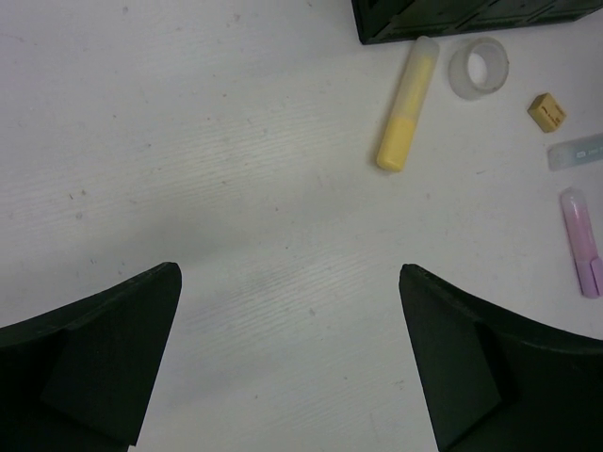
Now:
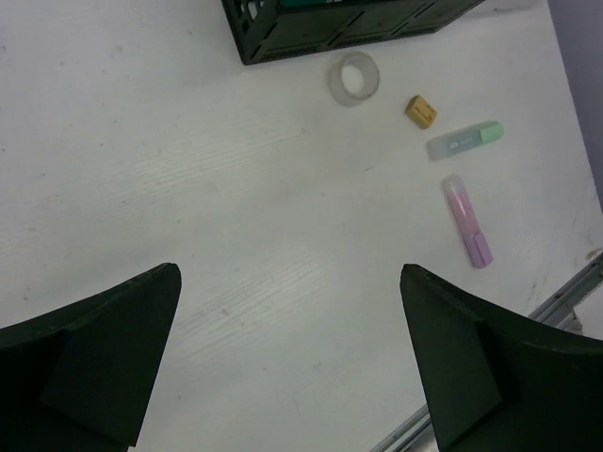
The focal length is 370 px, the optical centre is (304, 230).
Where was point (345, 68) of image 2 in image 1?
[471, 55]
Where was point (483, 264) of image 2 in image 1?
[597, 294]
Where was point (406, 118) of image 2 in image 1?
[529, 118]
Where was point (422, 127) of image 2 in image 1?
[546, 130]
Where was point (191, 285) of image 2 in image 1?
[281, 279]
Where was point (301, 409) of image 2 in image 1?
[376, 426]
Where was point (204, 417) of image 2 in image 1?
[278, 421]
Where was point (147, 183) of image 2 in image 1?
[249, 164]
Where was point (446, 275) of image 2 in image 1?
[550, 301]
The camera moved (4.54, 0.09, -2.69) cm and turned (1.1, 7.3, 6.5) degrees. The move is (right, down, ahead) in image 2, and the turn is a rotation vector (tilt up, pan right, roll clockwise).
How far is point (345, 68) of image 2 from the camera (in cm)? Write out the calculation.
Match in image 1: (471, 55)
Lens distortion: small
Corrected for the turn = (471, 55) rotated by (-1.1, -7.3, -6.5) degrees = (397, 57)
Disparity in x = 397 - 345 = 52 px
Pixels from centre = 397 - 304 = 93 px
Depth = (focal length * move right - pixels from centre * move ahead) / disparity = (370 * 4.54 - 93 * (-2.69)) / 52 = (1679.8 - (-250.17)) / 52 = 1929.97 / 52 = 37.1 cm
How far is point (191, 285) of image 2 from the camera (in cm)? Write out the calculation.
Match in image 1: (281, 279)
Lens distortion: small
Corrected for the turn = (281, 279) rotated by (-1.1, -7.3, -6.5) degrees = (239, 292)
Disparity in x = 239 - 191 = 48 px
Pixels from centre = 239 - 304 = -65 px
Depth = (focal length * move right - pixels from centre * move ahead) / disparity = (370 * 4.54 - (-65) * (-2.69)) / 48 = (1679.8 - 174.85) / 48 = 1504.95 / 48 = 31.4 cm
